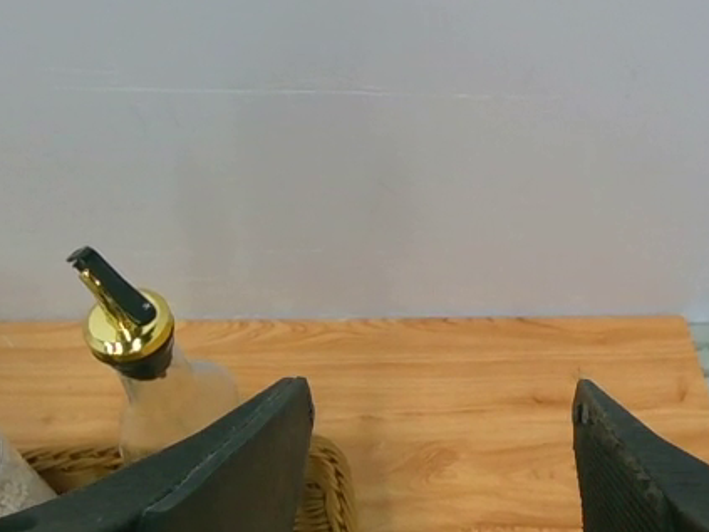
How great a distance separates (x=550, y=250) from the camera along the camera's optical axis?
583 mm

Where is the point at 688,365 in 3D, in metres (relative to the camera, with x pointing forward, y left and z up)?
(0.601, -0.296, -0.087)

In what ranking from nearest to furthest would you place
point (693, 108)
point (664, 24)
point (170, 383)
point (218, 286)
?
point (170, 383)
point (664, 24)
point (693, 108)
point (218, 286)

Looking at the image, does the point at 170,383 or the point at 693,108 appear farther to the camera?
the point at 693,108

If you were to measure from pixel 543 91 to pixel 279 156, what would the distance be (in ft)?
0.617

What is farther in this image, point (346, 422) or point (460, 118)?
point (346, 422)

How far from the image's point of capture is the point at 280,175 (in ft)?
1.759

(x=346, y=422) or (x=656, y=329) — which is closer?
(x=346, y=422)

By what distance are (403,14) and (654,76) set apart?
17.1cm

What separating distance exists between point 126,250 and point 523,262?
1.045 feet

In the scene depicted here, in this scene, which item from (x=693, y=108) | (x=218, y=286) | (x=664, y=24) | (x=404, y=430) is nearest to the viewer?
(x=664, y=24)

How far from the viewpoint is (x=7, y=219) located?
577 millimetres

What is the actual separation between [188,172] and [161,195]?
0.032m

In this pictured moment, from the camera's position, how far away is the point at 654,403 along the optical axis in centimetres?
57.7

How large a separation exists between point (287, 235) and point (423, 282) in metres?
0.122

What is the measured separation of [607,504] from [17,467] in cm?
41.5

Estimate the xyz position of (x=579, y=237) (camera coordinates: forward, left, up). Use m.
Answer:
(0.571, -0.184, 0.023)

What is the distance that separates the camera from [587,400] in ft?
0.400

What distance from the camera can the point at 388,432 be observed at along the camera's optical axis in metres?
0.575

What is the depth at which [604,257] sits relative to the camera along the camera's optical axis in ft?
1.929

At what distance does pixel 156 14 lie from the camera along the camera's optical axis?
17.70 inches

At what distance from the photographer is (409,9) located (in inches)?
17.18

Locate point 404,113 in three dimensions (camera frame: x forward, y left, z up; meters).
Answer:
(0.492, -0.036, 0.102)
